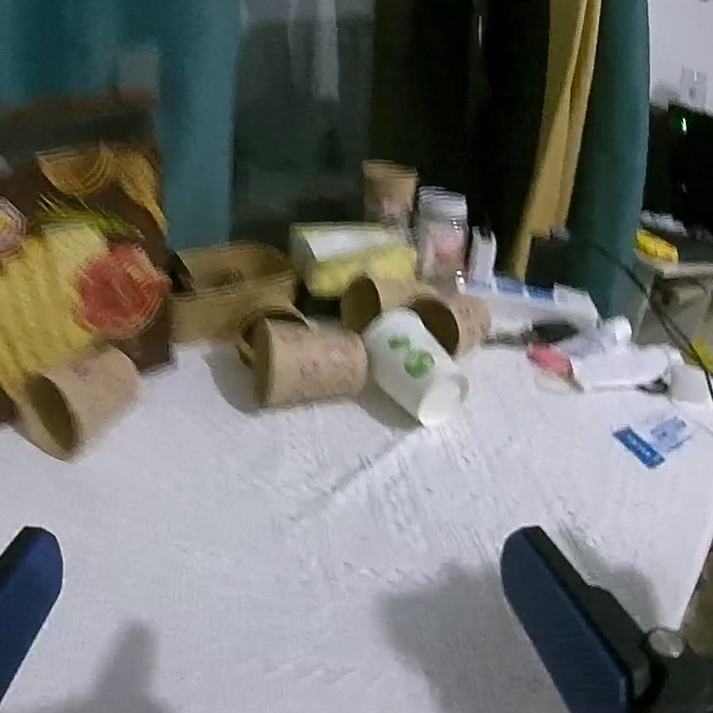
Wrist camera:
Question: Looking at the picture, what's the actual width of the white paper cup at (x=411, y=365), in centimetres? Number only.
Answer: 6.1

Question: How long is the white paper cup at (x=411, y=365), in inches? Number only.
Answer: 4.1

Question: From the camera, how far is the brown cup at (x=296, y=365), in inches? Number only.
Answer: 16.3

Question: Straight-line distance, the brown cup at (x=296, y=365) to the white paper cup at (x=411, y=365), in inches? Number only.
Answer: 3.6

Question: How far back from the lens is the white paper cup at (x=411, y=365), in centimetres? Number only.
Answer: 41.2

